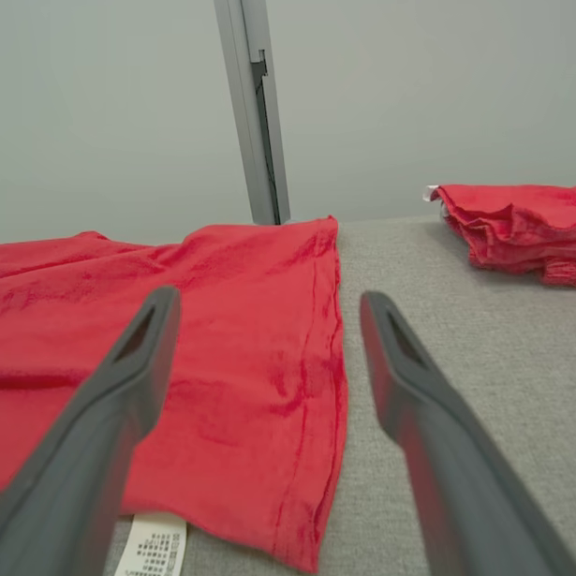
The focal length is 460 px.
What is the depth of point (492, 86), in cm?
59.9
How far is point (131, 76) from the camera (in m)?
0.65
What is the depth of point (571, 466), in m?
0.19
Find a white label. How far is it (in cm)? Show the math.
Position in the image: (154, 553)
Endpoints: (124, 547), (183, 559)
Span in pixels = √((183 - 124)² + (559 - 547)²) = 60 px
Actual span ≈ 2.5 cm
Depth = focal length × actual span / span in pixels = 460 × 2.5 / 60 = 19.2 cm
